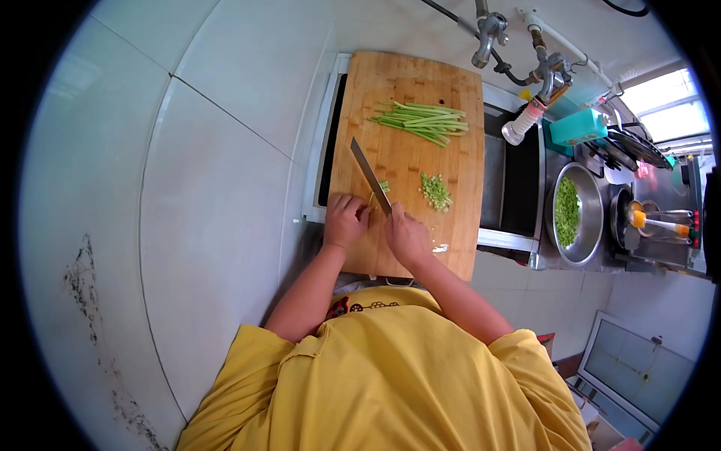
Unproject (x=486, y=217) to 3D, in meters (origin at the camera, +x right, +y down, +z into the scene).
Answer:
(0.402, -0.031, 0.740)

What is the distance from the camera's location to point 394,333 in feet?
0.922

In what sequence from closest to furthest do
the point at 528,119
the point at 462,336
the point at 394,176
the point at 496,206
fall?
the point at 462,336 → the point at 528,119 → the point at 394,176 → the point at 496,206

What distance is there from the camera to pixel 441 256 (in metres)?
0.515

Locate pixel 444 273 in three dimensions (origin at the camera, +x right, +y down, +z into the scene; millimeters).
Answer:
(122, 79, 366)

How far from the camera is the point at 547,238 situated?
0.548 m

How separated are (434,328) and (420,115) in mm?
448

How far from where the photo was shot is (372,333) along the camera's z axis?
0.292m

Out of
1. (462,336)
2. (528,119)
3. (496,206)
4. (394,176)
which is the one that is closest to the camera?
(462,336)

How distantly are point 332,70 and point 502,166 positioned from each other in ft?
2.126

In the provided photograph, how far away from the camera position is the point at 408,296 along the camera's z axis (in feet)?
1.349

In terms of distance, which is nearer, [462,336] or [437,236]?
[462,336]

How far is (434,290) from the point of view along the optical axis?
0.362 metres

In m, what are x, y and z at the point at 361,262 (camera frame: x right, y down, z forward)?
(-0.023, 0.080, 0.509)

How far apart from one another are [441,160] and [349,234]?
273 mm

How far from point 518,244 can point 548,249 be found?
0.442 ft

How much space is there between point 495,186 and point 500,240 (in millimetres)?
274

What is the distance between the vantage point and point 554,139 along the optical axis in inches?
20.43

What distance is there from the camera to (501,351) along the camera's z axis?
25.6 cm

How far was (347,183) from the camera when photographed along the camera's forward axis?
0.497 metres

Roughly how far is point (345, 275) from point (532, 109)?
565mm

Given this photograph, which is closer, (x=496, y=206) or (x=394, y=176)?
(x=394, y=176)
